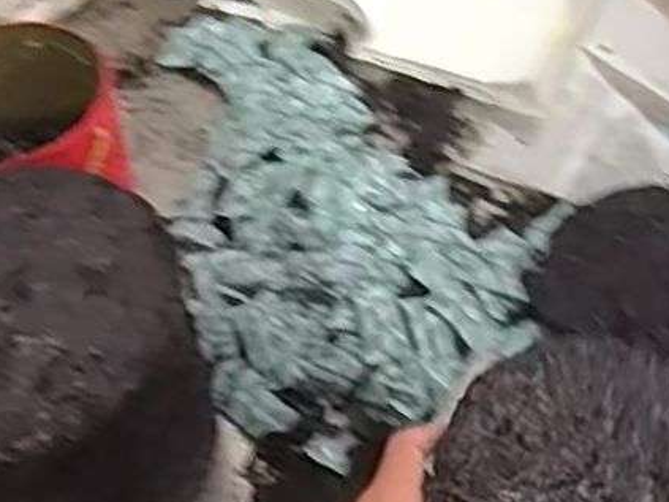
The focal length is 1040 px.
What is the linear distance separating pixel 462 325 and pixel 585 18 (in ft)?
1.381

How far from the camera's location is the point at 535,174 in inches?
37.93

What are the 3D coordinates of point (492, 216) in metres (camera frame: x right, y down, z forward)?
(0.143, -0.032, 0.930)

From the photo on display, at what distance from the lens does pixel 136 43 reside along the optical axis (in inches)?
42.37

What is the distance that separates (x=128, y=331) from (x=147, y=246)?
58mm

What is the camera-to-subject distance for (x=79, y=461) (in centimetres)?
64.7

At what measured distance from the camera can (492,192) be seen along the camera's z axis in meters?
0.953

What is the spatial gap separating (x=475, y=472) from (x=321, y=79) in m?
0.558

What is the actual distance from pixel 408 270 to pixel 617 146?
0.272 metres

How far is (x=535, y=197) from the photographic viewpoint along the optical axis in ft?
3.091

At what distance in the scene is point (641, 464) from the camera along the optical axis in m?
0.537

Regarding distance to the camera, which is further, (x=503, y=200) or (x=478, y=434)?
(x=503, y=200)

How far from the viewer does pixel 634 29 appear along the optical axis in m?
1.097

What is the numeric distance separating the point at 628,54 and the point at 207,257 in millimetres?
500

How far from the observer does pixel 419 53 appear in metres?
1.026

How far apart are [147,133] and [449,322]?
1.161 feet

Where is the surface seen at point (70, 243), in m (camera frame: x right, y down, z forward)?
(-0.166, -0.006, 0.675)

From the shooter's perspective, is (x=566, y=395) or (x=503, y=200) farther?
(x=503, y=200)

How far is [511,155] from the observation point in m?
0.974

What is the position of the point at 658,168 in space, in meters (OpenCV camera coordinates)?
(0.309, -0.078, 0.965)
